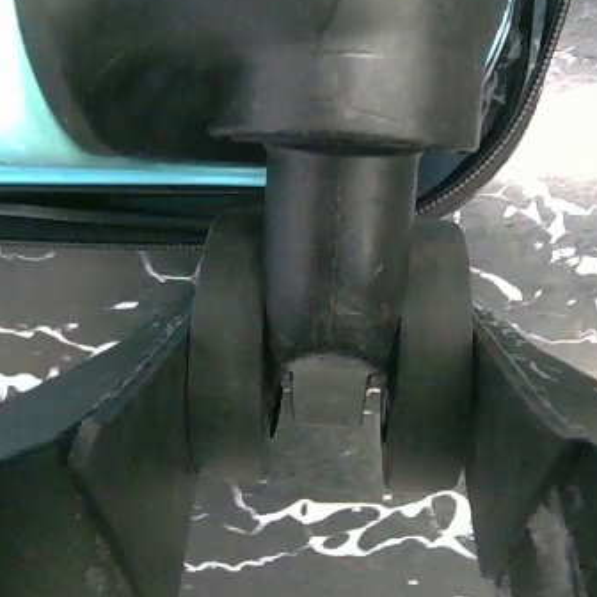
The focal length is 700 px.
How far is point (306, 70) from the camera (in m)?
0.091
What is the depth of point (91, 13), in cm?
9.7
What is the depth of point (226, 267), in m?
0.120
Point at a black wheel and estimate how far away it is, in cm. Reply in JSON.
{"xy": [427, 414], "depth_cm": 11.7}
